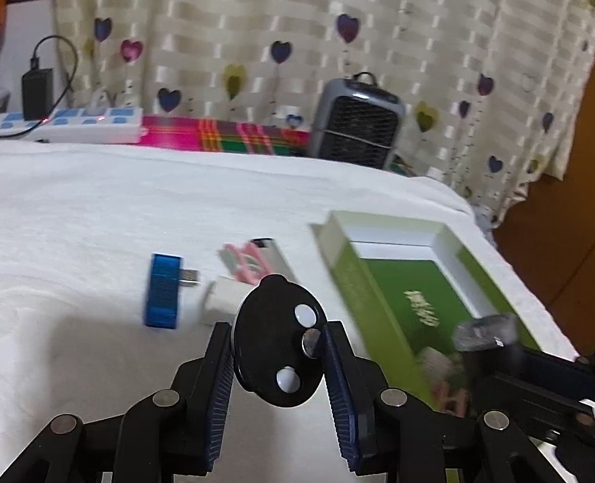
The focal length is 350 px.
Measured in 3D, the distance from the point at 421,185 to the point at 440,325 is 24.4 centimetres.
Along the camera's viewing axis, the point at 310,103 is 67.5 centimetres out.
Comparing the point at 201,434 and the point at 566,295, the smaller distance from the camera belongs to the point at 201,434.
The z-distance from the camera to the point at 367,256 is 31.5 centimetres.
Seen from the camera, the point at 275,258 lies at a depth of 27.1 centimetres.
